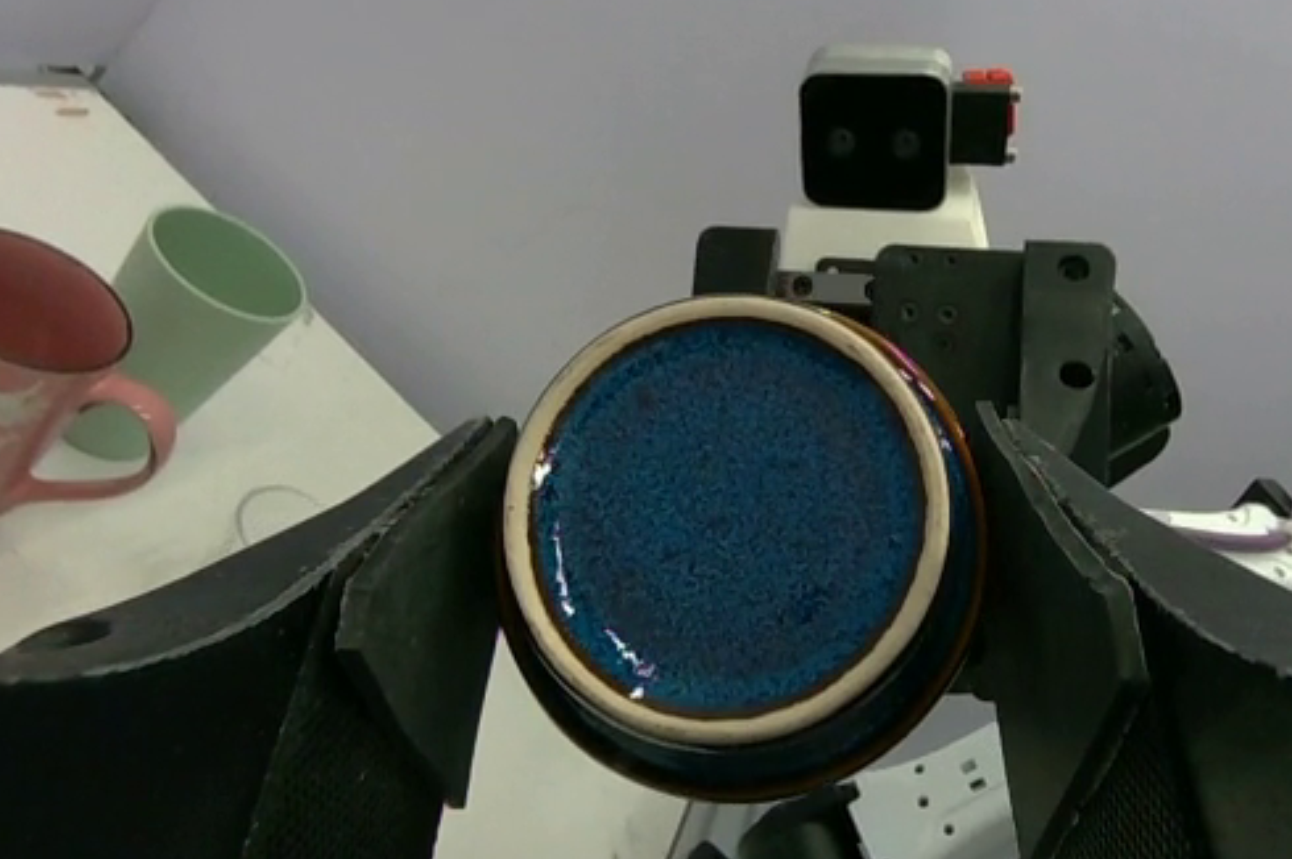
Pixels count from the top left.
Always grabbing the leftmost remaining item in view, which of the dark blue mug at column 742, row 533 or the orange mug at column 32, row 330 gets picked second?
=> the dark blue mug
Would the orange mug at column 32, row 330 need a longer hook than the dark blue mug at column 742, row 533 to pull it in to the camera?
=> yes
If the gripper ignored the item closer to the image's bottom edge, which of the orange mug at column 32, row 330 or the dark blue mug at column 742, row 533 would it pick?
=> the orange mug
If a scanner swept across the photo starting from its right edge, which would it reach first, the dark blue mug at column 742, row 533 or the orange mug at column 32, row 330?
=> the dark blue mug
If the photo were rotated 90 degrees clockwise, which would be further left: the dark blue mug at column 742, row 533 or the orange mug at column 32, row 330?
=> the dark blue mug
